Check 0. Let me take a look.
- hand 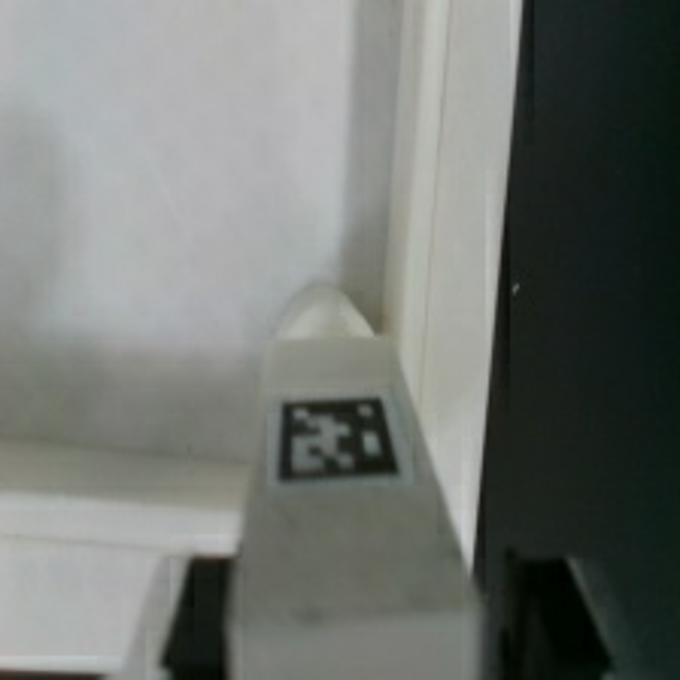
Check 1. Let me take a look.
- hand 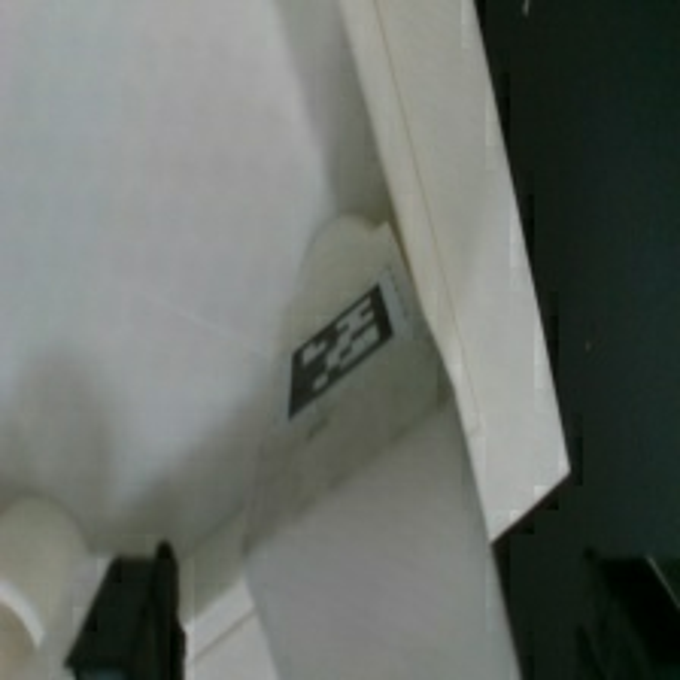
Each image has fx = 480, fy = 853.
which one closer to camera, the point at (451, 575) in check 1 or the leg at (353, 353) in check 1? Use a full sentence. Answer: Comparing the point at (451, 575) in check 1 with the leg at (353, 353) in check 1, the nearer to the camera is the point at (451, 575) in check 1.
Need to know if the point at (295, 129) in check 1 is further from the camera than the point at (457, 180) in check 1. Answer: Yes.
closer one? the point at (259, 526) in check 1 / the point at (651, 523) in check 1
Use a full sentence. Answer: When the point at (259, 526) in check 1 and the point at (651, 523) in check 1 are compared by distance to the camera, the closer is the point at (259, 526) in check 1.
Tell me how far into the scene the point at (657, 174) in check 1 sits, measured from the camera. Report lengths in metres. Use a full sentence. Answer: The point at (657, 174) in check 1 appears at a camera distance of 0.150 m.
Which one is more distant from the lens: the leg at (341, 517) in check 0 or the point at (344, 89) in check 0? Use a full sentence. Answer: Of the leg at (341, 517) in check 0 and the point at (344, 89) in check 0, the camera is farther from the point at (344, 89) in check 0.
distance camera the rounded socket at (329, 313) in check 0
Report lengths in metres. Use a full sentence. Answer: Relative to the camera, the rounded socket at (329, 313) in check 0 sits at a depth of 0.134 m.
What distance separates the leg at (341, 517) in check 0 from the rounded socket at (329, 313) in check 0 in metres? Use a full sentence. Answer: The real-world distance between the leg at (341, 517) in check 0 and the rounded socket at (329, 313) in check 0 is approximately 0.060 m.
